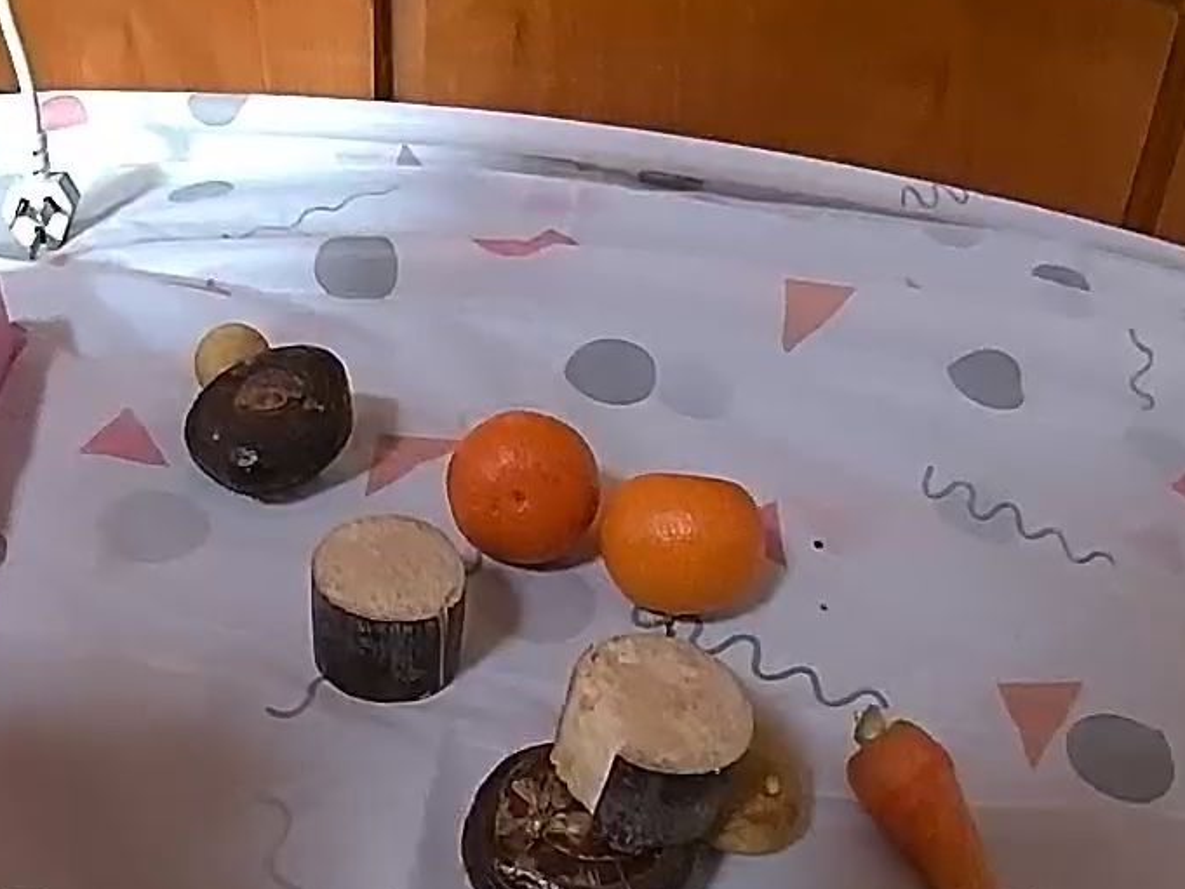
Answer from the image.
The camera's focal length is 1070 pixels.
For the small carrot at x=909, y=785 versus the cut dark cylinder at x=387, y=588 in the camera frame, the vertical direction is down.
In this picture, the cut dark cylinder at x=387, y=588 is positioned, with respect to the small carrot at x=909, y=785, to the left.
